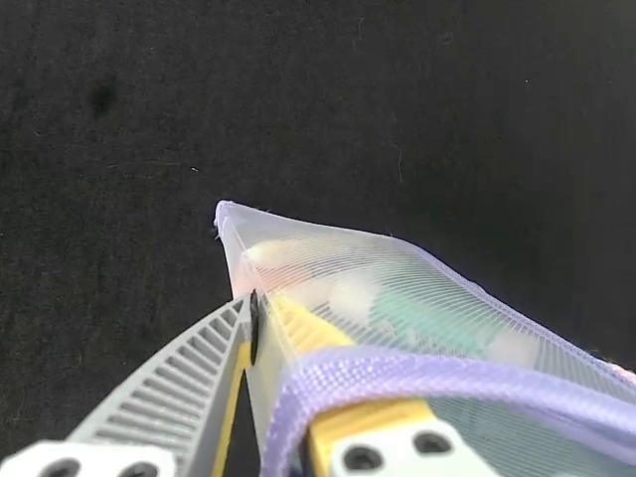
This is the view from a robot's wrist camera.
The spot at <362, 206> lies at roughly 29.2 cm from the camera.
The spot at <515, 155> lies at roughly 31.6 cm from the camera.
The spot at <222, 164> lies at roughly 27.1 cm from the camera.
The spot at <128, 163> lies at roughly 26.0 cm from the camera.
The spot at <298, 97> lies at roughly 28.2 cm from the camera.
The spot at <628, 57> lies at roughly 33.5 cm from the camera.
